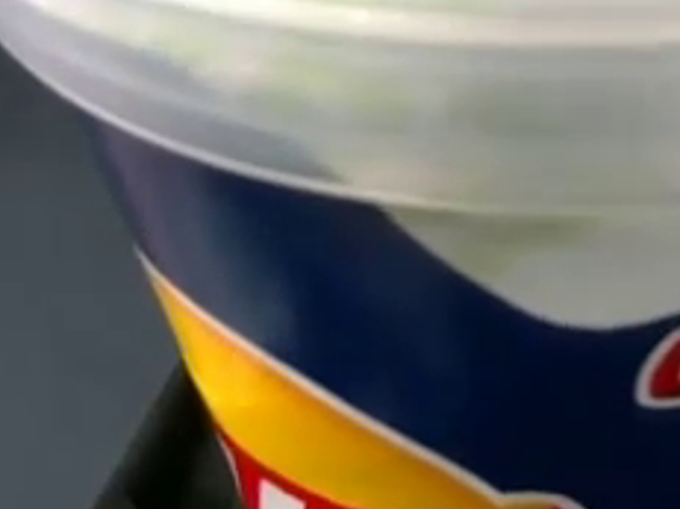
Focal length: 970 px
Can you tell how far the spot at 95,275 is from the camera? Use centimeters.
30 cm
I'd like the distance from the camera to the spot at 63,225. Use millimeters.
315 mm
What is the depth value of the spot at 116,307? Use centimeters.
29 cm
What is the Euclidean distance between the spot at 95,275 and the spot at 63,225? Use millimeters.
26 mm
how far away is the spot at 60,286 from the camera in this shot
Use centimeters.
30 cm
